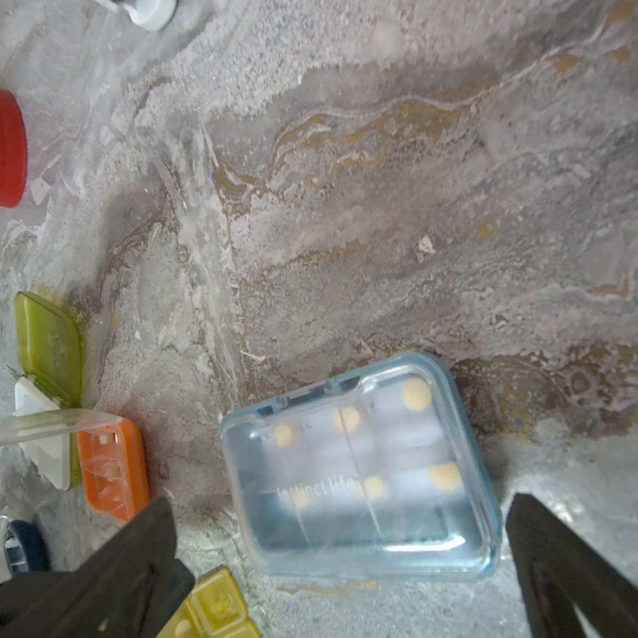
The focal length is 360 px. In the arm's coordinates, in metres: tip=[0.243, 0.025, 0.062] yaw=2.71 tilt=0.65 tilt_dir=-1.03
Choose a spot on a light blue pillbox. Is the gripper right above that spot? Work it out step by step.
Light blue pillbox: pixel (359, 475)
Spot straight below the gripper: (414, 446)
Gap right in the image ≈ -0.023 m
Gap up in the image ≈ -0.017 m
Image right, in the arm's axes = (cos(yaw), sin(yaw)) = (cos(2.71), sin(2.71)) = (-0.908, 0.418)
Image up, in the arm's axes = (-sin(yaw), cos(yaw)) = (-0.418, -0.908)
Move = gap right × image right + gap up × image up = -0.023 × (-0.908, 0.418) + (-0.017) × (-0.418, -0.908) = (0.028, 0.006) m
New position = tip + move = (0.243, 0.025) + (0.028, 0.006) = (0.271, 0.031) m
Distance to move = √(0.028² + 0.006²) = 0.029 m
Lined up (within 0.02 m)? 0.029 ≥ 0.02, so no
